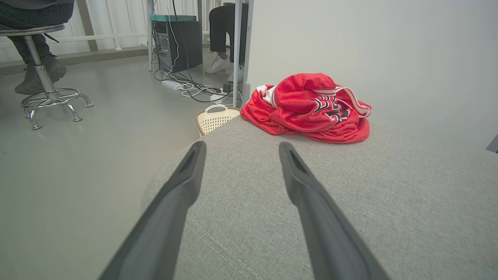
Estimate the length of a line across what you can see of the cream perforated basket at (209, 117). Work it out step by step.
Actual size ≈ 19.9 cm
Edges: (197, 125), (230, 106)
Size in pixels = √((230 - 197)² + (125 - 106)²) = 38 px
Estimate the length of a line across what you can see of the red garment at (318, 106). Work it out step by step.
Actual size ≈ 25.0 cm
Edges: (251, 97), (369, 114)
Size in pixels = √((369 - 251)² + (114 - 97)²) = 119 px
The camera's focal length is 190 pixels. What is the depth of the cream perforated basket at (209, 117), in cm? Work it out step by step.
Depth = focal length · actual size / size in pixels = 190 · 19.9 / 38 = 99.5 cm
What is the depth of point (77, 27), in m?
2.038
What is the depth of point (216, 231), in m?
0.218
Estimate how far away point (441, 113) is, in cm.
62.0
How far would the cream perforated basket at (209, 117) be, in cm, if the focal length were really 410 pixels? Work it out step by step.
Depth = focal length · actual size / size in pixels = 410 · 19.9 / 38 = 214.7 cm
